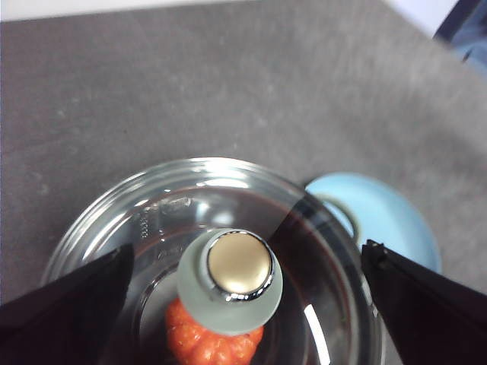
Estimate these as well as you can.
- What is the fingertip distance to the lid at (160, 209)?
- 7.1 inches
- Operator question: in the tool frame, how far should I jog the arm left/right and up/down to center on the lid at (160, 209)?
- 3.0 inches left and 2.1 inches down
